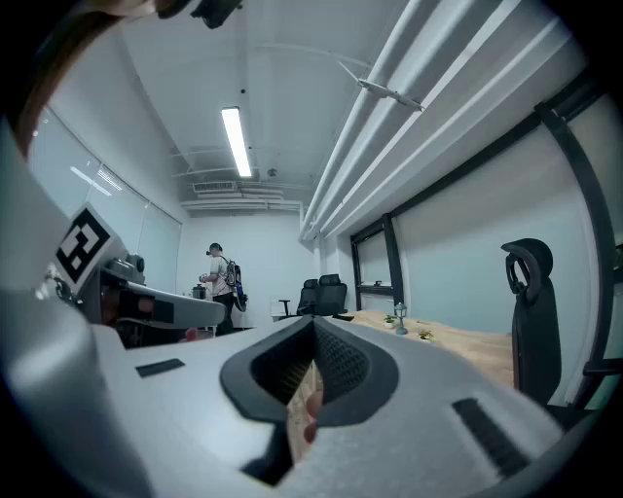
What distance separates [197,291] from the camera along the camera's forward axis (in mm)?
2237

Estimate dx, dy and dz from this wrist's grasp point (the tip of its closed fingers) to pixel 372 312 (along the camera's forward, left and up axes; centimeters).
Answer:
(117.1, -57.8, -61.6)

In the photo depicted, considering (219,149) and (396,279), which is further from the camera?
(219,149)

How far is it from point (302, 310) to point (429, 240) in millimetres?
1757

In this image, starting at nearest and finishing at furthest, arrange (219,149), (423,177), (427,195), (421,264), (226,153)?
(423,177), (427,195), (421,264), (219,149), (226,153)

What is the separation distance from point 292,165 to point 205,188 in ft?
5.864

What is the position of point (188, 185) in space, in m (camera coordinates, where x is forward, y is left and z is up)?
(2.583, 2.827, 1.324)

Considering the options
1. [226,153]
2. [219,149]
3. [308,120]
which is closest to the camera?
[308,120]

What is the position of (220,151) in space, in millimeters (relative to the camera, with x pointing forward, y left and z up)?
(2053, 1623, 1620)

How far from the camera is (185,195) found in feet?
8.738

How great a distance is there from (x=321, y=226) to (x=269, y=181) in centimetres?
166.4

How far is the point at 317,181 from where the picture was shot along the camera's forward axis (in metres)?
2.921

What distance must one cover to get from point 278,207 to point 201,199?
67.13 inches

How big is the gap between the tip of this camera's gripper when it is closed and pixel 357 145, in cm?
128.5

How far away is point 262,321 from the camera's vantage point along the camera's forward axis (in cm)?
274.8

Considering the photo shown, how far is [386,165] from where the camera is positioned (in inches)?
42.63

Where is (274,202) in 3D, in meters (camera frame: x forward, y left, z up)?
(3.009, 0.818, 0.876)

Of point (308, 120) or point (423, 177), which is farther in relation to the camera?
point (308, 120)

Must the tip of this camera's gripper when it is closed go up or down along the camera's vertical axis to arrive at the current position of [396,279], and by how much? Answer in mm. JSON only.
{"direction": "down", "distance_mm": 330}

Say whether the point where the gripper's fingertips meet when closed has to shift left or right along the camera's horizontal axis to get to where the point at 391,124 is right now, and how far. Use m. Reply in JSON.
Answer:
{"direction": "right", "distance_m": 0.491}

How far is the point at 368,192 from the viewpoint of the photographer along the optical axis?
1.489 meters

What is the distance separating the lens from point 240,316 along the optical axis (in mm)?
2686

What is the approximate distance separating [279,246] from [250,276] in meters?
0.917

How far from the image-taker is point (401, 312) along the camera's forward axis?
2.391 feet

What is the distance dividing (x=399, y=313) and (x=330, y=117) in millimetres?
2437

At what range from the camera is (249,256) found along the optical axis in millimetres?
3041

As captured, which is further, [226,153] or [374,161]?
[226,153]
